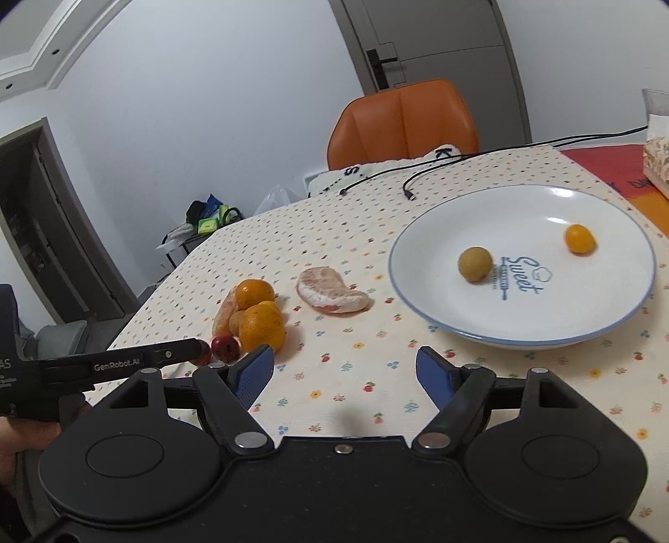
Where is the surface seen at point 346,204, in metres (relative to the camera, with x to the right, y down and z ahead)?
(0.004, -0.116, 0.493)

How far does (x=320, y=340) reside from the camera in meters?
0.24

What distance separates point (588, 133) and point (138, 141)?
8.580ft

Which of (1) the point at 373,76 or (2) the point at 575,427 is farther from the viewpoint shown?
(1) the point at 373,76

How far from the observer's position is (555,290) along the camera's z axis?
0.19 meters

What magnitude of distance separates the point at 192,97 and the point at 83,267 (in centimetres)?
192.3

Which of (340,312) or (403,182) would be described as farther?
(403,182)

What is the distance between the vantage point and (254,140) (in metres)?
1.69

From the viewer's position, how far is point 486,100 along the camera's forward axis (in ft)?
4.50

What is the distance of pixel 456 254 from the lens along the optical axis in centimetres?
26.0

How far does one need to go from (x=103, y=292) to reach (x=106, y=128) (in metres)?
1.50

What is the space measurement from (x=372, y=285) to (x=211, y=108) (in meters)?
1.87

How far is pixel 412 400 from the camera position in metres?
0.17

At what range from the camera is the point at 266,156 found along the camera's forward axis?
1744 mm

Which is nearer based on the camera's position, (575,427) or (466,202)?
(575,427)

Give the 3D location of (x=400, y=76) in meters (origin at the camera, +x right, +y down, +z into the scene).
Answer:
(0.294, -1.052, 1.384)

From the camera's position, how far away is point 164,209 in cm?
202.8

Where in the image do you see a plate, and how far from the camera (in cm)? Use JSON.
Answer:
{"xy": [446, 299], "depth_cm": 22.0}
